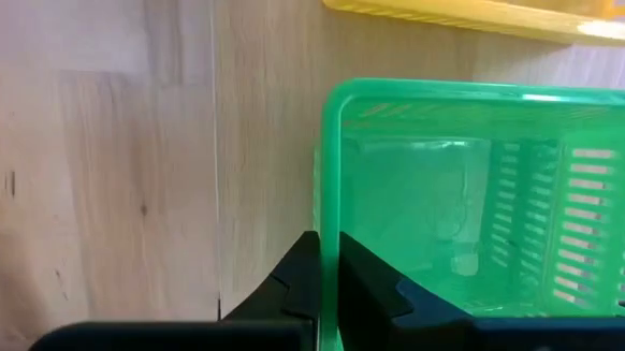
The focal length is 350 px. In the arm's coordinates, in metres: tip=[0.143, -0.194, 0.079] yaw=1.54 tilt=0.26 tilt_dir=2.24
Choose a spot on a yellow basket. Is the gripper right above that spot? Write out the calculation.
Yellow basket: pixel (605, 27)
Where the gripper would land: (287, 194)
Error right in the image: about 0.150 m
Error up in the image: about 0.087 m
Image right, in the arm's axes = (cos(yaw), sin(yaw)) = (cos(1.54), sin(1.54)) = (0.031, 1.000)
Image up, in the arm's axes = (-sin(yaw), cos(yaw)) = (-1.000, 0.031)
Move = error right * image right + error up * image up = 0.150 * (0.031, 1.000) + 0.087 * (-1.000, 0.031) = (-0.082, 0.153) m
New position = tip + move = (0.143, -0.194) + (-0.082, 0.153) = (0.061, -0.041) m
Distance to move = sqrt((-0.082)^2 + 0.153^2) = 0.174 m
Lined up (within 0.02 m)? 0.174 >= 0.02, so no
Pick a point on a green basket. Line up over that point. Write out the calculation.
Green basket: pixel (483, 175)
Where the gripper would land: (287, 194)
Error right in the image: about 0.118 m
Error up in the image: about 0.010 m
Image right, in the arm's axes = (cos(yaw), sin(yaw)) = (cos(1.54), sin(1.54)) = (0.031, 1.000)
Image up, in the arm's axes = (-sin(yaw), cos(yaw)) = (-1.000, 0.031)
Move = error right * image right + error up * image up = 0.118 * (0.031, 1.000) + 0.010 * (-1.000, 0.031) = (-0.006, 0.118) m
New position = tip + move = (0.143, -0.194) + (-0.006, 0.118) = (0.137, -0.076) m
Distance to move = sqrt((-0.006)^2 + 0.118^2) = 0.118 m
Lined up already (within 0.02 m)? 0.118 >= 0.02, so no
